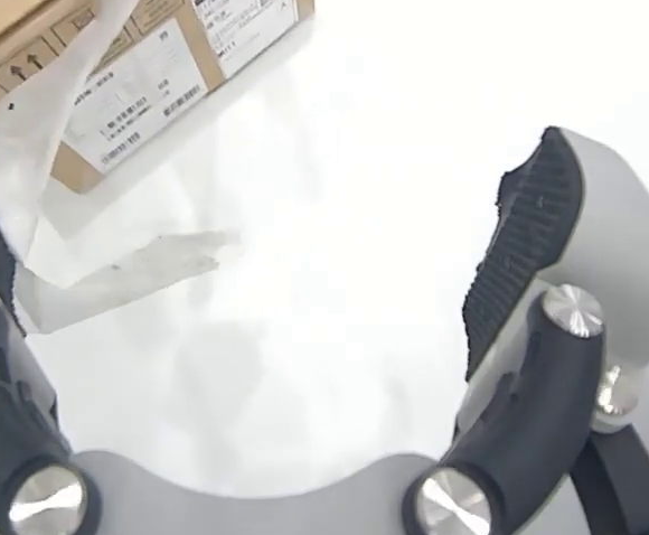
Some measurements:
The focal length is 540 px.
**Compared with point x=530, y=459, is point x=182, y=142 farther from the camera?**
Yes

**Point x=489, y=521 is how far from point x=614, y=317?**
Estimated: 4.0 centimeters.

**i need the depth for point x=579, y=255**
I'd say 8.6 centimeters.

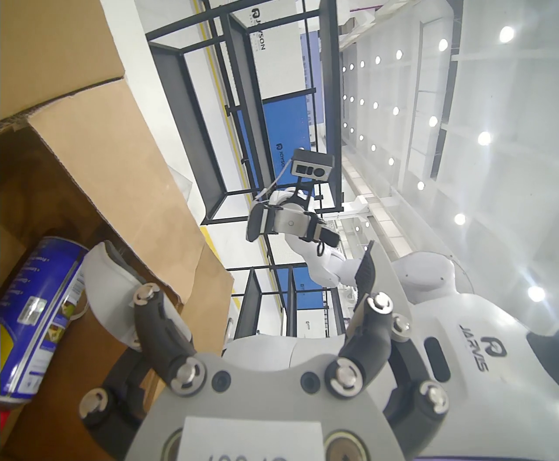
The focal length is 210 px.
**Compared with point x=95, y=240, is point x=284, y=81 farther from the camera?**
Yes

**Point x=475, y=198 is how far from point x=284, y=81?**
Estimated: 518.4 centimeters.

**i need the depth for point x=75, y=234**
I'd say 25.5 centimeters.

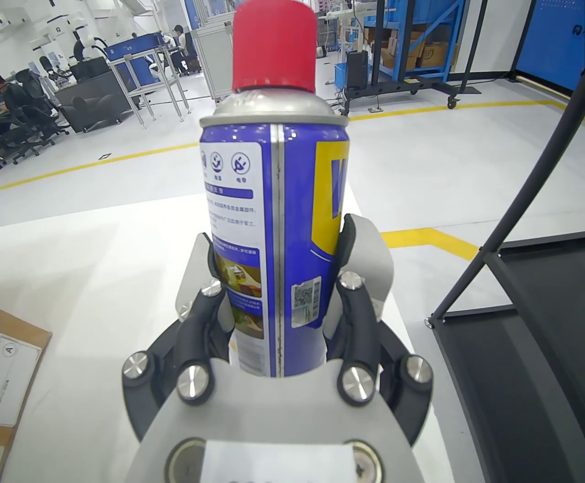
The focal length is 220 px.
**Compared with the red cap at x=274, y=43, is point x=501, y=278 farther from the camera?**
Yes

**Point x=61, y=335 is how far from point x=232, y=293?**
Estimated: 27.2 centimeters.

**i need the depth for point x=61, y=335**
I'd say 23.3 centimeters.

